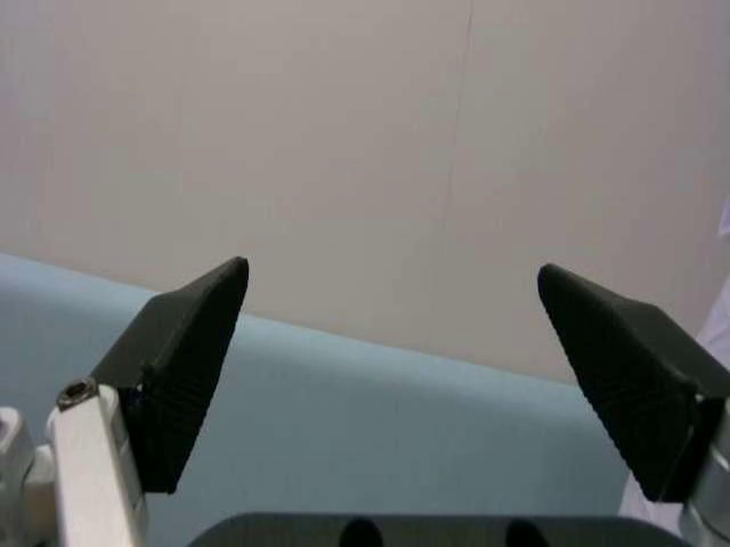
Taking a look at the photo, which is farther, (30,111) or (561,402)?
(30,111)

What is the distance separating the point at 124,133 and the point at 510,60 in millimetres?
814

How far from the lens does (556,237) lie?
778 millimetres

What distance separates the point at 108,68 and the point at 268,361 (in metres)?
0.75

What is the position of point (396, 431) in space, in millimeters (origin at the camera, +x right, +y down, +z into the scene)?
(28, 94, 297)

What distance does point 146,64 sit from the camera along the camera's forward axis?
0.77 metres

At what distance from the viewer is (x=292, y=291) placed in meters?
0.79

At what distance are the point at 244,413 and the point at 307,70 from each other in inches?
24.11

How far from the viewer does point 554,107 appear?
758 mm

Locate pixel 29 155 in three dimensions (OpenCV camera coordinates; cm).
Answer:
(-71.3, -19.3, 78.7)

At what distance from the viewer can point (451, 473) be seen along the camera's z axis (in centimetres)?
29.2

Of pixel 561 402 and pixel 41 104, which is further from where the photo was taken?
pixel 41 104

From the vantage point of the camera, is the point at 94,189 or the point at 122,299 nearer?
the point at 122,299

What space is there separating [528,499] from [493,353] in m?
0.53

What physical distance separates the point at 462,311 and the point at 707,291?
0.51m

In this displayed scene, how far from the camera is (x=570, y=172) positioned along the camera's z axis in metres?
0.77

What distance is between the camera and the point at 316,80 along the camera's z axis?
76.6cm

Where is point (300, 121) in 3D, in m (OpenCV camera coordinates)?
(-0.128, -0.241, 0.771)

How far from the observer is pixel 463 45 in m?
0.75

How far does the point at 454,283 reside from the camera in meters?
0.79

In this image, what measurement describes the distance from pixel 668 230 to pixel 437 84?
53.4 cm
